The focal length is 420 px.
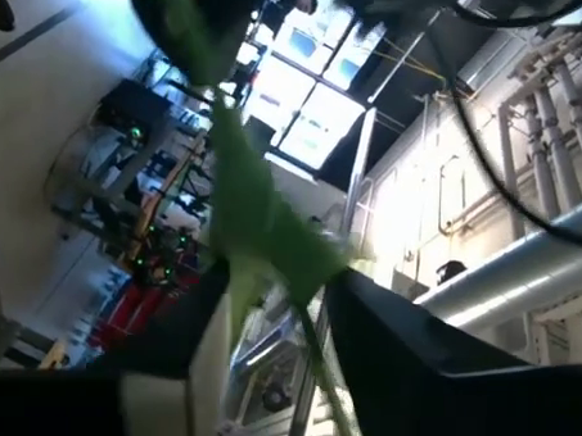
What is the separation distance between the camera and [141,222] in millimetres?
3215

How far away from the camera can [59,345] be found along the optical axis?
8.179 ft

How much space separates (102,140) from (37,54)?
155.9 cm

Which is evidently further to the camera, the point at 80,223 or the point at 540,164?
the point at 80,223

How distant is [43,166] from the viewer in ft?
9.288

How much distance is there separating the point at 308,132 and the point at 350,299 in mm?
5374

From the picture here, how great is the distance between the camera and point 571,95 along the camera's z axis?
2841mm

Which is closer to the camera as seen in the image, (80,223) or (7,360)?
(7,360)

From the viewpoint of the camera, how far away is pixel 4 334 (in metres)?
2.481

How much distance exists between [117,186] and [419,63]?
11.614ft

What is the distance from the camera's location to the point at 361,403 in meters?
0.086

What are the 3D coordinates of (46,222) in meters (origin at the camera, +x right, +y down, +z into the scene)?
(-2.077, 0.039, 3.354)

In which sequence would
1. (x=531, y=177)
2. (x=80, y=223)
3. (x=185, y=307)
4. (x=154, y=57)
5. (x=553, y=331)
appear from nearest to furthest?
(x=185, y=307) → (x=553, y=331) → (x=531, y=177) → (x=80, y=223) → (x=154, y=57)

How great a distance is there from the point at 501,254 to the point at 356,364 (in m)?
2.333

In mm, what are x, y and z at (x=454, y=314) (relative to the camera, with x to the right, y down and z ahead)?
(876, 525, 2364)

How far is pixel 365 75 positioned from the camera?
491.5 cm

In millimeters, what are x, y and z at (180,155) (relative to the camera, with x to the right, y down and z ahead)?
(-1074, -605, 3959)

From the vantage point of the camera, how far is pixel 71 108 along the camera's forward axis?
2819mm

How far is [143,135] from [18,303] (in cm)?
197.4

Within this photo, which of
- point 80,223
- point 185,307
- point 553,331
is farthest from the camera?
point 80,223

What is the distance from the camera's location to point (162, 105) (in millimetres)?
3530

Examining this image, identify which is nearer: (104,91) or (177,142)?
(104,91)

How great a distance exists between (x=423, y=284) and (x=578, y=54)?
192.8cm
